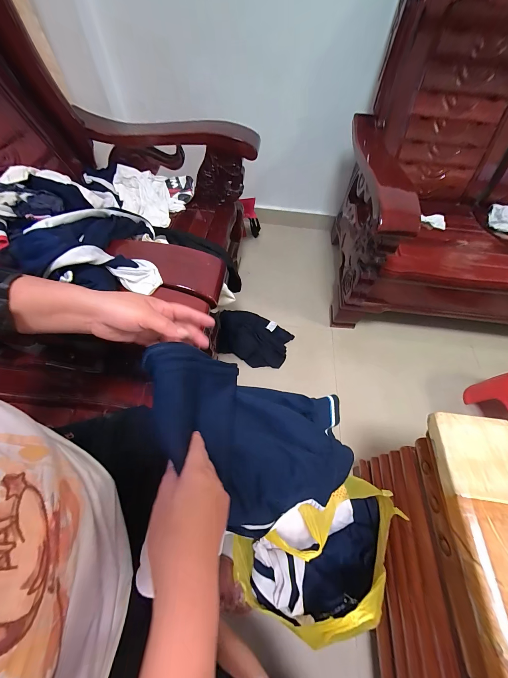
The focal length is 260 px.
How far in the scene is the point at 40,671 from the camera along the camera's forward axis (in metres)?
0.16

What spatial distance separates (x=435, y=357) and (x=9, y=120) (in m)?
1.62

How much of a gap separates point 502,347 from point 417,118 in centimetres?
91.7

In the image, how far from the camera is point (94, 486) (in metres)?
0.29

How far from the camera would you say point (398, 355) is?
1032 millimetres

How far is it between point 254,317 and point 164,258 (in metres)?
0.61

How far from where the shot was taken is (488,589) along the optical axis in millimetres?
328

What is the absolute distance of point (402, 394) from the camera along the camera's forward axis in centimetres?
95.6

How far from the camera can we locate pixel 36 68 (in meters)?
0.72

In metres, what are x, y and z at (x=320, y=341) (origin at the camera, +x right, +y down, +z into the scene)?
(0.278, 0.011, 1.062)

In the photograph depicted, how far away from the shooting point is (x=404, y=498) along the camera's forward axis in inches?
21.49

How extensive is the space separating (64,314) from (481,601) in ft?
2.07

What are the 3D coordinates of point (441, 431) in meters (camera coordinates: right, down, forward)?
(0.319, 0.157, 0.435)

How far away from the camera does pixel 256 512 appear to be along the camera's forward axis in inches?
14.69

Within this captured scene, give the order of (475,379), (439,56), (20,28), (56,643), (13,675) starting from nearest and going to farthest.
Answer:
(13,675) < (56,643) < (20,28) < (439,56) < (475,379)

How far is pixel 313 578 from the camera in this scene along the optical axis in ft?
1.72

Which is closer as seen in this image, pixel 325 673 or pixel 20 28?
pixel 325 673

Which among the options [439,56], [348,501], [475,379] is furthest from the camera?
[475,379]

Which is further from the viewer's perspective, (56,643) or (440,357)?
(440,357)

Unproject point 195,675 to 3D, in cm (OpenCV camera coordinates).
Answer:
(-4.0, 22.6, 17.2)

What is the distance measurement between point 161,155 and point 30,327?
88.9cm

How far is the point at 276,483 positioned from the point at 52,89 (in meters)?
1.22
